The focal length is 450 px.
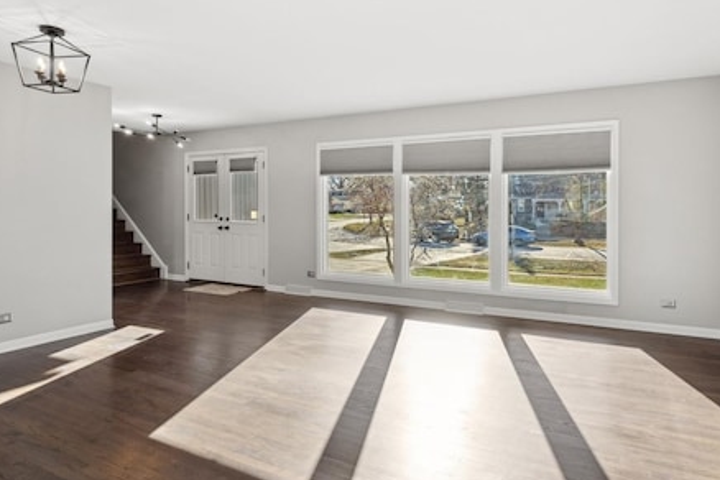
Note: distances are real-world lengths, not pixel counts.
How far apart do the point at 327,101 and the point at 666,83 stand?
382cm

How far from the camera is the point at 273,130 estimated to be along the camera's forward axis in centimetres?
722

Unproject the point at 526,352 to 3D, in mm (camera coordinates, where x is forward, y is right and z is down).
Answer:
(4084, 1545, 1025)

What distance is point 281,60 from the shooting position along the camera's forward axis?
407 centimetres

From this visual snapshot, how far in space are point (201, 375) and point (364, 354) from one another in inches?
53.1

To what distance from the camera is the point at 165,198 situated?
340 inches

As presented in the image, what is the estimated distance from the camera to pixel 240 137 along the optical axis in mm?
7615

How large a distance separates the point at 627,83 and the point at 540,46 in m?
1.65

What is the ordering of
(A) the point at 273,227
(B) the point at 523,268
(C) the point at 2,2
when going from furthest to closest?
(A) the point at 273,227, (B) the point at 523,268, (C) the point at 2,2

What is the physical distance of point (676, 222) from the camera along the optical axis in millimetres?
4354

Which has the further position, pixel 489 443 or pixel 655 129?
pixel 655 129

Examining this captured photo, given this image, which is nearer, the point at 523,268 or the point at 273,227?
the point at 523,268

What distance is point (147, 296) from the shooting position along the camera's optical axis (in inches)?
281

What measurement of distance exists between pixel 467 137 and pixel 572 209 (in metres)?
1.55

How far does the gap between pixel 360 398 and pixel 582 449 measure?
146cm

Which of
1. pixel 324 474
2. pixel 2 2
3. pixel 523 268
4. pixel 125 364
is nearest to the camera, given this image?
pixel 324 474

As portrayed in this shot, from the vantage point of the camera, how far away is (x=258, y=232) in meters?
7.59

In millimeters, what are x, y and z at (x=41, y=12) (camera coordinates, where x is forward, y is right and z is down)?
(3175, -2093, -1527)

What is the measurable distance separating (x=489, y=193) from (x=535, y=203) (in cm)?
57

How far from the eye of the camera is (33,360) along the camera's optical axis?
4.34 m

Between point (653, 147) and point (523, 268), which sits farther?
point (523, 268)

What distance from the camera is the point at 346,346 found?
4488mm

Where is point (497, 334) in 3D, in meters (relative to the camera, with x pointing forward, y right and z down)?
(4.65, 1.44, 0.97)
